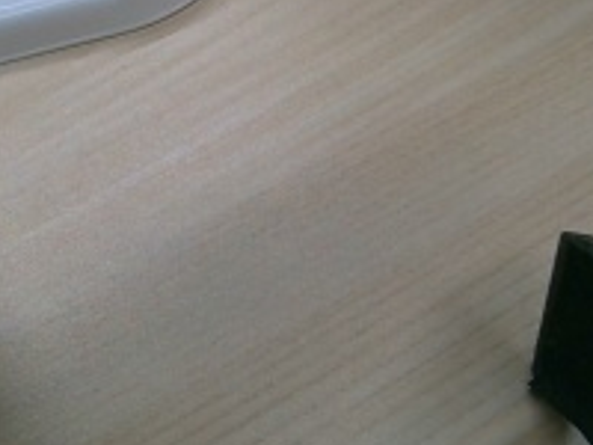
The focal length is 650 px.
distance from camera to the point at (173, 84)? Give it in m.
0.122 m
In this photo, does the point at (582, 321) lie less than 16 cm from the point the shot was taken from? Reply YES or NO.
YES
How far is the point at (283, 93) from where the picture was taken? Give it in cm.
12.5 cm
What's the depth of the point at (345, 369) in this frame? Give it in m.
0.104 m
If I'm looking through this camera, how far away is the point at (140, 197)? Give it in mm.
111 mm
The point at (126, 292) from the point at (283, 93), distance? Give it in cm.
4.9 cm
